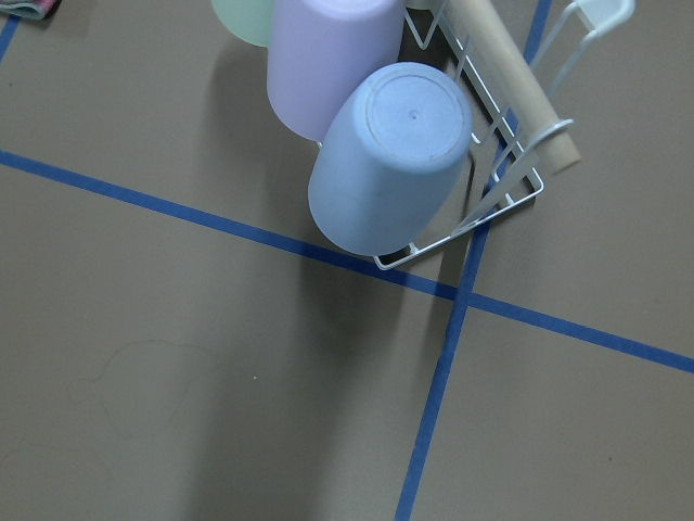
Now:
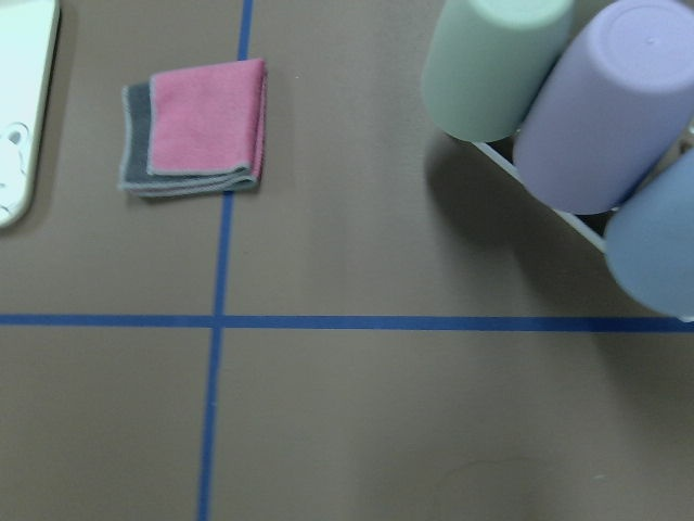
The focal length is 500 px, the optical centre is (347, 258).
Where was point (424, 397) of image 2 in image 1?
[133, 272]
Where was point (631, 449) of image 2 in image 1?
[293, 363]
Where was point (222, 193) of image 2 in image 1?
[8, 16]
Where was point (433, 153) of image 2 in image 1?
[228, 49]
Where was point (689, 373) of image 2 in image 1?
[364, 313]
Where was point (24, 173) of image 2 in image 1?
out of view
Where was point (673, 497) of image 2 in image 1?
[311, 410]
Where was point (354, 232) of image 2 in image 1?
[125, 99]
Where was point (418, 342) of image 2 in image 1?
[147, 220]
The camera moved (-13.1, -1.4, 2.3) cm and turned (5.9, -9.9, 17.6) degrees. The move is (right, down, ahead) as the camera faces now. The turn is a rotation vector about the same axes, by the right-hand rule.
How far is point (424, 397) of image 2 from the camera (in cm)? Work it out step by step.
Same point in image 1: (133, 272)
Lens distortion: small
Without the rotation = (133, 272) rotated by (-5.9, 9.9, -17.6) degrees = (247, 370)
Parallax in x = 247 − 424 = -177 px
Pixels from centre = 247 − 347 = -100 px
Depth = (focal length × move right − pixels from centre × move ahead) ÷ parallax = (500 × (-13.1) − (-100) × 2.3) ÷ (-177) = (-6550 − (-230)) ÷ (-177) = -6320 ÷ (-177) = 35.7 cm
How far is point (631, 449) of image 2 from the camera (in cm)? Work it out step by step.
Same point in image 1: (293, 363)
Lens distortion: small
Without the rotation = (293, 363) rotated by (-5.9, 9.9, -17.6) degrees = (421, 416)
Parallax in x = 421 − 631 = -210 px
Pixels from centre = 421 − 347 = 74 px
Depth = (focal length × move right − pixels from centre × move ahead) ÷ parallax = (500 × (-13.1) − 74 × 2.3) ÷ (-210) = (-6550 − 170.2) ÷ (-210) = -6720.2 ÷ (-210) = 32.0 cm
